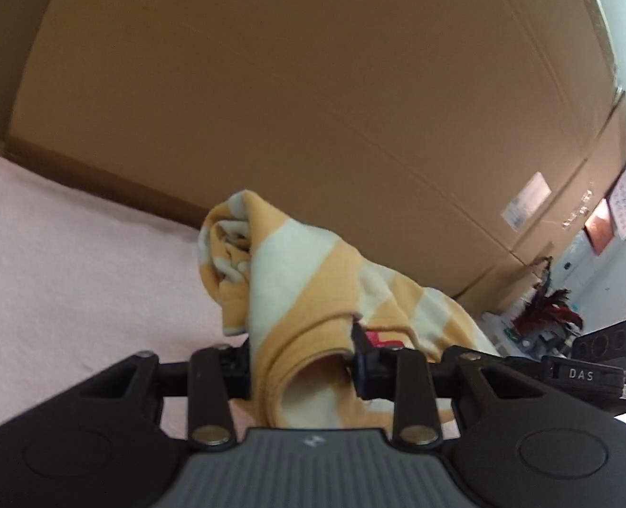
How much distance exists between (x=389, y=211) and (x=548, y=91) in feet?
0.849

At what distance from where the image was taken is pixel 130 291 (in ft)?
0.710

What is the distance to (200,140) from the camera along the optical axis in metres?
0.268

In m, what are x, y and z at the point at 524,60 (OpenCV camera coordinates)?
(0.229, -0.209, 0.291)

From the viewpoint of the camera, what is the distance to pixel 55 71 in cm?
18.2

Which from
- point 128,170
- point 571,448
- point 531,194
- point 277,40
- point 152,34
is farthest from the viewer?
point 531,194

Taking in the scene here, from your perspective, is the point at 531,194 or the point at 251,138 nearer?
the point at 251,138

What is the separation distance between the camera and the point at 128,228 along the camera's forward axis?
0.258m

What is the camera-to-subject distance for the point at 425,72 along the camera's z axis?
0.913 ft

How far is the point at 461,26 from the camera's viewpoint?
0.828 ft

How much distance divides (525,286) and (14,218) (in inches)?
34.68

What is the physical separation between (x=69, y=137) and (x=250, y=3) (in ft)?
0.573

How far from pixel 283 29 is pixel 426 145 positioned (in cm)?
18.6

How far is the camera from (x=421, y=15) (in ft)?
0.783

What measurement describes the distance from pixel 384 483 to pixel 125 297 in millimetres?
210

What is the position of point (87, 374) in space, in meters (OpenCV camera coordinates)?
(-0.120, 0.065, 0.153)

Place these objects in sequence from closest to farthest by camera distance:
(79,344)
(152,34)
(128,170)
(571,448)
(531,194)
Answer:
(571,448), (79,344), (152,34), (128,170), (531,194)

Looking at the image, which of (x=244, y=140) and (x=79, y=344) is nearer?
(x=79, y=344)

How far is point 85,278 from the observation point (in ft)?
0.646

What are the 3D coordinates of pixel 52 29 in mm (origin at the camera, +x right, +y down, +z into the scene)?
(-185, -157, 159)

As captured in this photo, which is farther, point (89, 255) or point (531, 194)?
point (531, 194)

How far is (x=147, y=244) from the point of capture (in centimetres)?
26.1

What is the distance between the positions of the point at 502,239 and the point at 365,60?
37.8 cm
